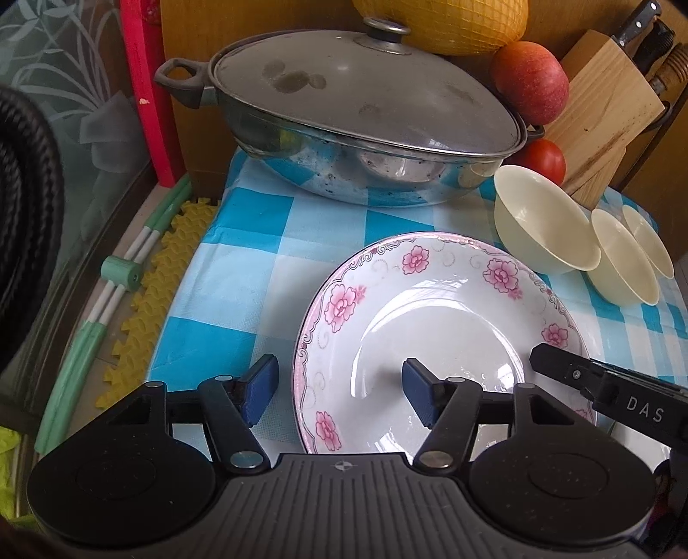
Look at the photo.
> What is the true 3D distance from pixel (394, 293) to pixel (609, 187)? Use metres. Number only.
0.505
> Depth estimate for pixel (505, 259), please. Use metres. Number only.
0.181
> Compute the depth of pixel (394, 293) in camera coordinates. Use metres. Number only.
0.183
